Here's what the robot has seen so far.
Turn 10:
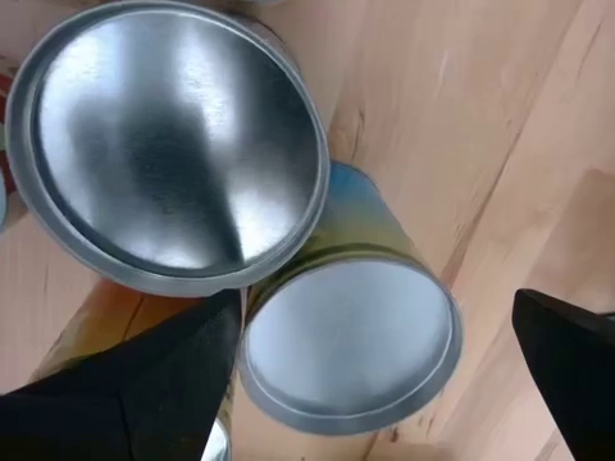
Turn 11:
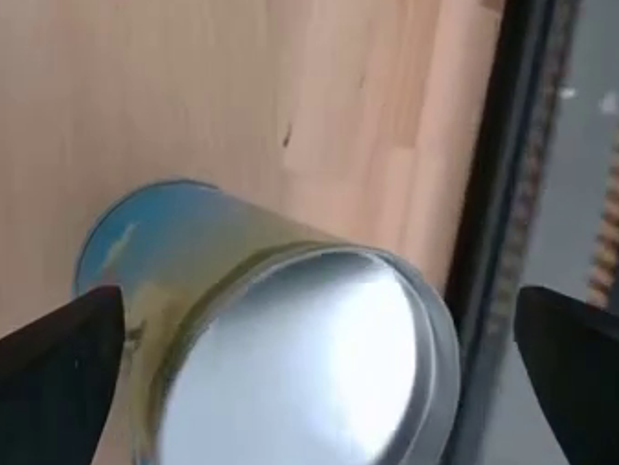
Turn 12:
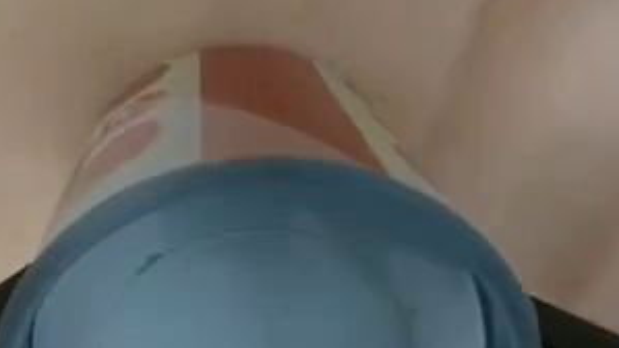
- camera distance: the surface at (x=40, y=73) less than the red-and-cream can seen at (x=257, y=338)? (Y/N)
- N.
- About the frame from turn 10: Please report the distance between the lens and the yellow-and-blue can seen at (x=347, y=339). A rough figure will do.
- 11 centimetres.
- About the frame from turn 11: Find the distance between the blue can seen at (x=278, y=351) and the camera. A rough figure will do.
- 13 centimetres.
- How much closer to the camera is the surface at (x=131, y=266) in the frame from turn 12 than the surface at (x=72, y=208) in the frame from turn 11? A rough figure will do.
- 11 centimetres.
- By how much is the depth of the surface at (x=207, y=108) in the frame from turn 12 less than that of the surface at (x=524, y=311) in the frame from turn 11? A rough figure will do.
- 2 centimetres.
